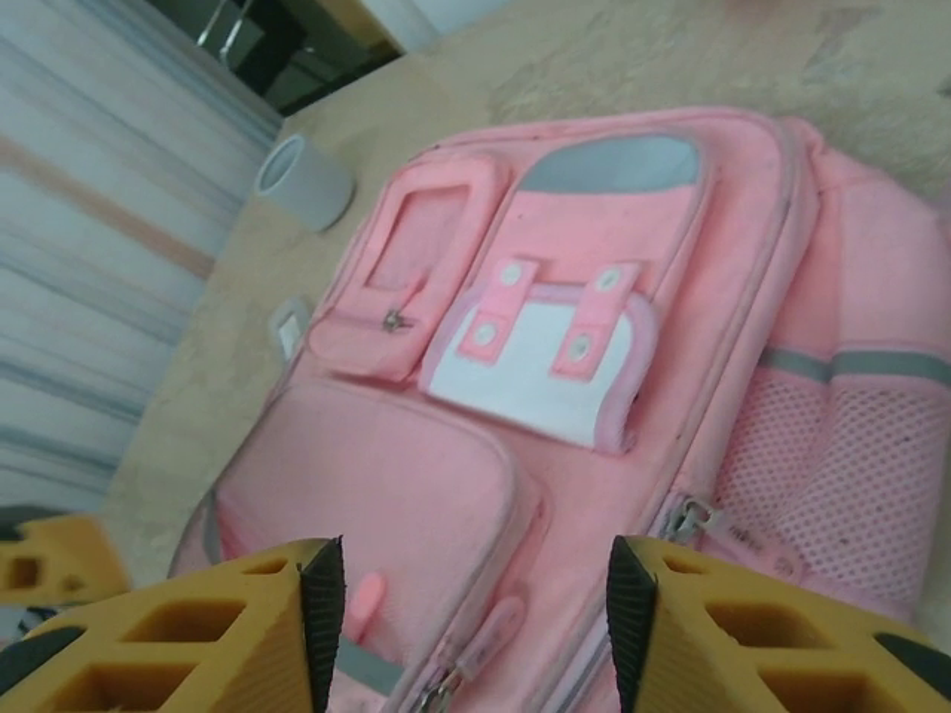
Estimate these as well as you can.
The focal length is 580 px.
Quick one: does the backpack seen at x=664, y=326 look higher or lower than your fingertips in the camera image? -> higher
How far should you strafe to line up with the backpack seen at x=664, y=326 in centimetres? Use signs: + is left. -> -7.4
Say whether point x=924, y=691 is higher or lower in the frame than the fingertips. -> lower
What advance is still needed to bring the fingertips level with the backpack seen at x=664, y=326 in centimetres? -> 14.7
